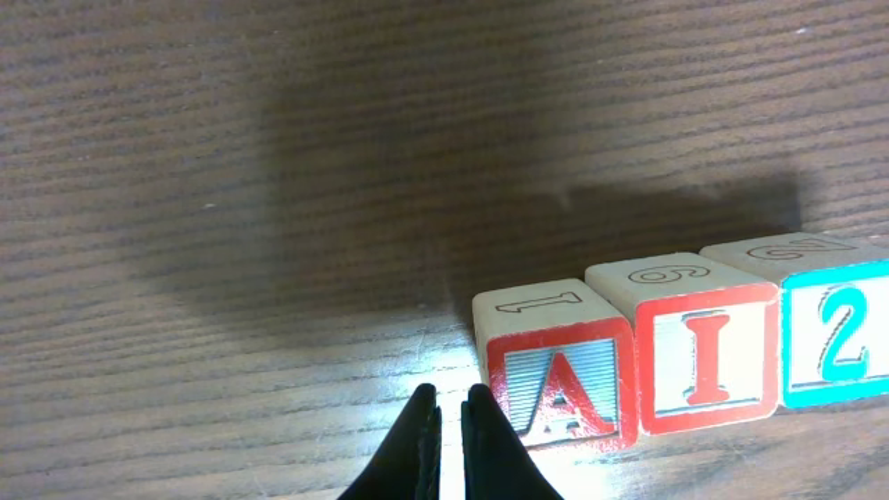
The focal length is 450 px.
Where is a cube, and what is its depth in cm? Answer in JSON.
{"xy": [828, 270], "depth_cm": 9.0}
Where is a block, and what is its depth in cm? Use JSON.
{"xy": [553, 335], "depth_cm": 8.9}
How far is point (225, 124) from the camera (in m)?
0.11
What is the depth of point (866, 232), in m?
0.12
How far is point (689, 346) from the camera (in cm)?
9.1
